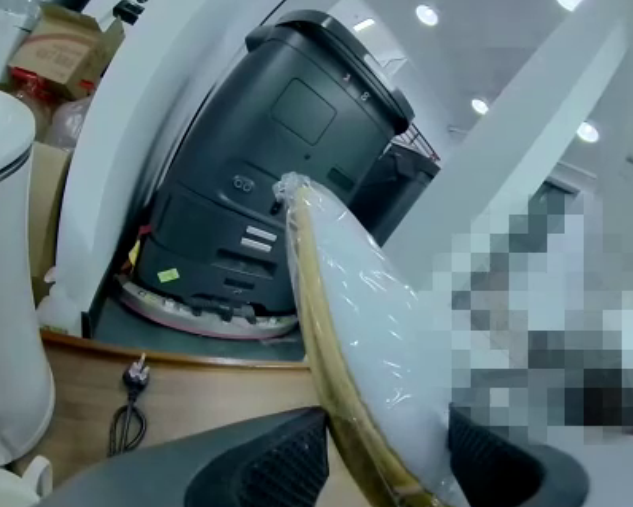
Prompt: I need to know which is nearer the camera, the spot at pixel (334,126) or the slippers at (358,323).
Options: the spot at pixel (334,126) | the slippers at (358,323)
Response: the slippers at (358,323)

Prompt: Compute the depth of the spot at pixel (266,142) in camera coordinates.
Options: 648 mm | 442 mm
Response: 648 mm

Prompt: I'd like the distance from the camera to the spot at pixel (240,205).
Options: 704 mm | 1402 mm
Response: 704 mm

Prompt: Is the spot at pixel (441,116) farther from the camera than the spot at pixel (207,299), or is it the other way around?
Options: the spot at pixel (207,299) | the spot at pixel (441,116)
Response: the spot at pixel (441,116)

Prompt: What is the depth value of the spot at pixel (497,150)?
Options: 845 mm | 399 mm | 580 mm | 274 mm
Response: 580 mm

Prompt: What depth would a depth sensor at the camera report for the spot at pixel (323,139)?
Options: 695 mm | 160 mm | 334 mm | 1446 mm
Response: 695 mm

